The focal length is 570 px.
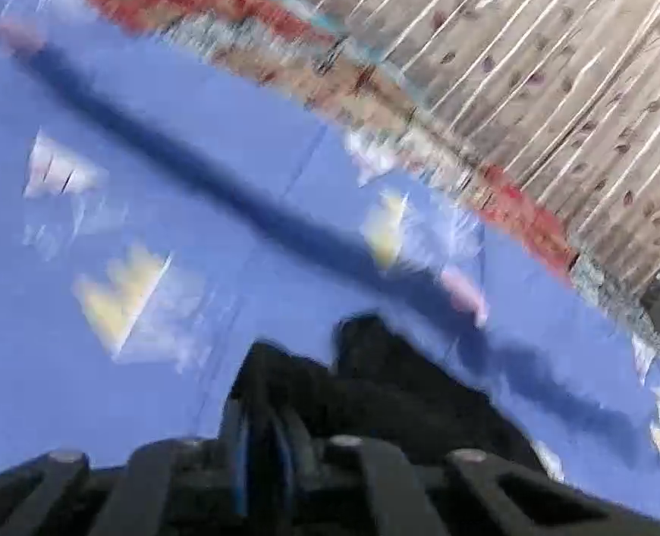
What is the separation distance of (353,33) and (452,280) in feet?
2.824

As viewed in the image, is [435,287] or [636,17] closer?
[435,287]

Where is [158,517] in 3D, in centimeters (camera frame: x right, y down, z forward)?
(-2.3, 3.5, 7.0)

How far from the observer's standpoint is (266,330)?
0.462m

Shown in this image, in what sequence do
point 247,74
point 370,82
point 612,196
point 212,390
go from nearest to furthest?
1. point 212,390
2. point 247,74
3. point 370,82
4. point 612,196

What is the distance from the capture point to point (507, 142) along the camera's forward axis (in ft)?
4.611

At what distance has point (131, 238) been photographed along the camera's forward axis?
439 millimetres

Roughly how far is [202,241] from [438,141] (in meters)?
0.628

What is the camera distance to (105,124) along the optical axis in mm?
551

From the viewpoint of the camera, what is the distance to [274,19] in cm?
105.5

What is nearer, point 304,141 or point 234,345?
point 234,345

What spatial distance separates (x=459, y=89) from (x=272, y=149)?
897 millimetres

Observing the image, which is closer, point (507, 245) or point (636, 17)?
point (507, 245)

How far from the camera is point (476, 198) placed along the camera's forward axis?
90.4cm

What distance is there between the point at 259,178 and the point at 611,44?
3.790 ft

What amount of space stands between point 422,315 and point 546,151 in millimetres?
976

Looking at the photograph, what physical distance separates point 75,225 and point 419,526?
15.60 inches

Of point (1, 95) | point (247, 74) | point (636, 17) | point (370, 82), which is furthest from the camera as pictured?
point (636, 17)

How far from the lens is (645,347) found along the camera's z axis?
2.855 ft

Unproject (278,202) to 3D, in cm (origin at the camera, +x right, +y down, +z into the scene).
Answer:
(-5.3, -6.8, 58.6)

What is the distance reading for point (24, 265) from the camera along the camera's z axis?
0.330 meters

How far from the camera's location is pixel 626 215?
1469mm

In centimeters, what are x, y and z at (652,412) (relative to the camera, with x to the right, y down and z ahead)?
(53.4, 22.7, 79.7)
